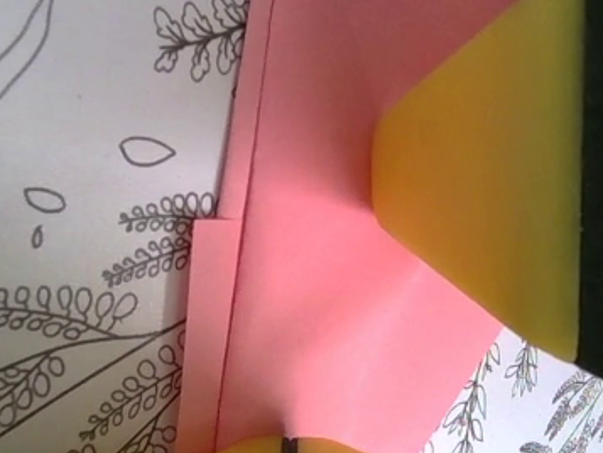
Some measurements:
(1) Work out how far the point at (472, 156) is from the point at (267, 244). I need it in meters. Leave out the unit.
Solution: 0.030
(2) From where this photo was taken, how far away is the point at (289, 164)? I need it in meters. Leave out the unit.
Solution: 0.088
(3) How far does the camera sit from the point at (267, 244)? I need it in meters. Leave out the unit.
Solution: 0.088
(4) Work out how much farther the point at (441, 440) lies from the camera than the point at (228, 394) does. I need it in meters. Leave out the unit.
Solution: 0.041
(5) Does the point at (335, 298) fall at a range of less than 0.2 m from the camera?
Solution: Yes.
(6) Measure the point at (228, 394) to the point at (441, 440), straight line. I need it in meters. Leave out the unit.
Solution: 0.059
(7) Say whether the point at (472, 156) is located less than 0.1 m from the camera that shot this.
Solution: Yes.
